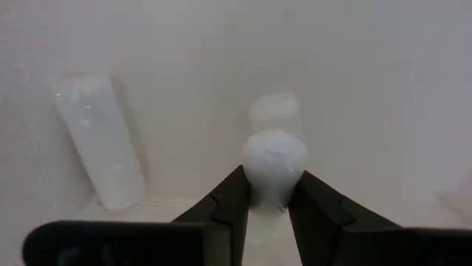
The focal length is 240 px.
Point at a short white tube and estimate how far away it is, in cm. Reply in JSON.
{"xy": [104, 140], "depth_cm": 12.1}
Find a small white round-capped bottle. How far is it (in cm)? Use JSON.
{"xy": [274, 164], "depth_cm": 8.8}
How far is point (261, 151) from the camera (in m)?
0.089
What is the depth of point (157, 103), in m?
0.127
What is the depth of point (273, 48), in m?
0.119
